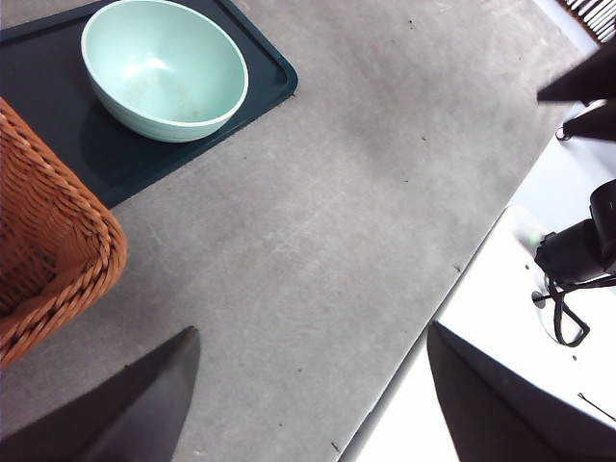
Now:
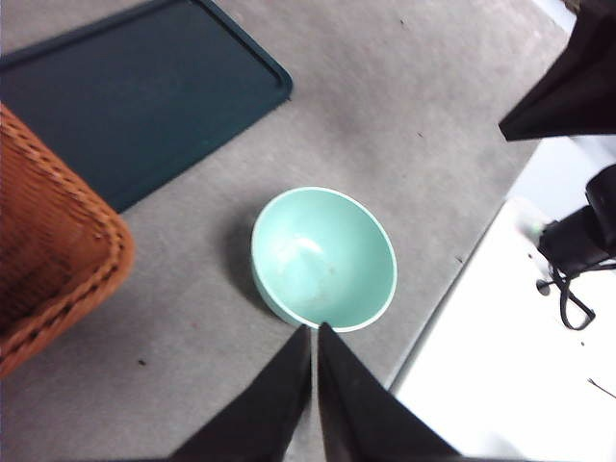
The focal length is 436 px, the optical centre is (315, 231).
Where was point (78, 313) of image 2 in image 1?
[64, 317]
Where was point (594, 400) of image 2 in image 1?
hidden
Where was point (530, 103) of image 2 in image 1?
moved
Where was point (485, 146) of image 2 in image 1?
[488, 154]
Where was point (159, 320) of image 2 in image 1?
[148, 323]
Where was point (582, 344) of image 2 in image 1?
[575, 357]
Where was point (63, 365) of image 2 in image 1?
[45, 367]
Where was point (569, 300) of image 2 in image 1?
[563, 314]
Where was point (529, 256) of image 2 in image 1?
[526, 267]
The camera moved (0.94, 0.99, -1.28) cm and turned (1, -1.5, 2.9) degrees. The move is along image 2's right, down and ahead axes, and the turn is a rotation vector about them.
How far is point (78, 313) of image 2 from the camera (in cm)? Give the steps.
Match in image 1: (64, 317)
Lens distortion: small
Without the rotation = (64, 317) rotated by (-1, 1.5, -2.9) degrees = (83, 336)
Parallax in y = 336 − 313 = 23 px
Pixels from centre = 336 − 231 = 105 px
Depth = (focal length × move down − pixels from centre × move ahead) ÷ parallax = (436 × 0.99 − 105 × (-1.28)) ÷ 23 = (431.64 − (-134.4)) ÷ 23 = 566.04 ÷ 23 = 24.6 cm
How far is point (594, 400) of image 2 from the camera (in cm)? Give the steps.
Match in image 1: hidden, so can't triangulate
Depth ≈ 44.6 cm
